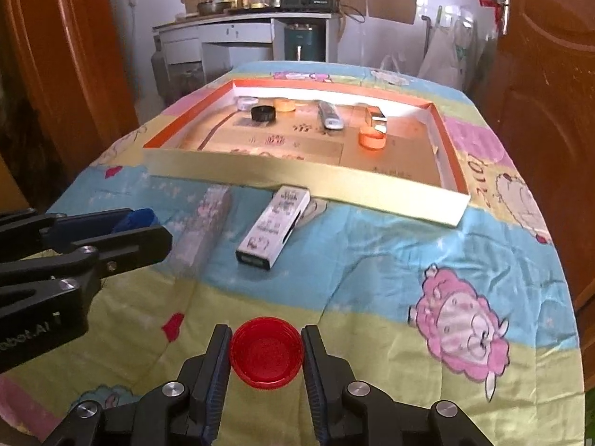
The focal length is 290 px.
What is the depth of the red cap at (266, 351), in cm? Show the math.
True size ~ 2.9 cm
Edge pixels: (266, 316), (266, 390)
Size in the image = 390 - 316 = 74 px
Distance = focal length * true size / size in the image = 290 * 2.9 / 74 = 11.4 cm
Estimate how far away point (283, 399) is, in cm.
13.7
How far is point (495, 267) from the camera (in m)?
0.177
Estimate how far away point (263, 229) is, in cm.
20.1
